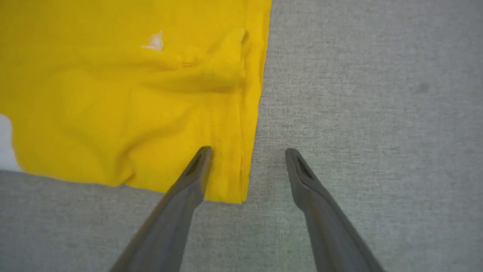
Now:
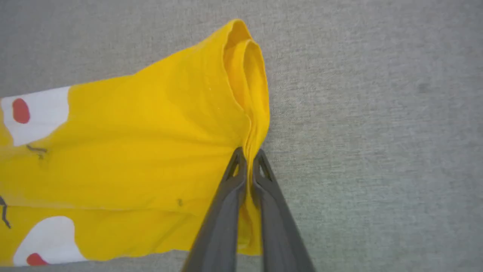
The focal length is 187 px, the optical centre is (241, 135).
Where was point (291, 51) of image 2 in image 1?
[321, 41]
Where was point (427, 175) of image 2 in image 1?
[433, 174]
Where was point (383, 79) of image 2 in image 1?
[401, 82]
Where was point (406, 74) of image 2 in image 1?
[421, 82]
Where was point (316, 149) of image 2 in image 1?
[337, 138]
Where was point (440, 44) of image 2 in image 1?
[449, 60]
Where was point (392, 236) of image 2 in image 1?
[400, 230]
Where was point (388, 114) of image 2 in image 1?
[404, 114]
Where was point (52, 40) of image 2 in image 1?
out of view
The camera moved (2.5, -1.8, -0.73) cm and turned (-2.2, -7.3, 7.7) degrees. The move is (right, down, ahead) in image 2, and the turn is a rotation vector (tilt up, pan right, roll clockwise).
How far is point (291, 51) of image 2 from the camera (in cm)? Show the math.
Same point in image 1: (321, 41)
Lens distortion: small
Without the rotation = (321, 41) rotated by (2.2, 7.3, -7.7) degrees = (338, 13)
Shift in x = 338 - 291 = 47 px
Pixels from centre = 338 - 241 = 97 px
Depth = (focal length * move right - pixels from centre * move ahead) / shift = (187 * 2.5 - 97 * (-0.73)) / 47 = (467.5 - (-70.81)) / 47 = 538.31 / 47 = 11.5 cm
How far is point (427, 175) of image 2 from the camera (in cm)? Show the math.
Same point in image 1: (433, 174)
Lens distortion: too large to triangulate
Depth ≈ 9.6 cm
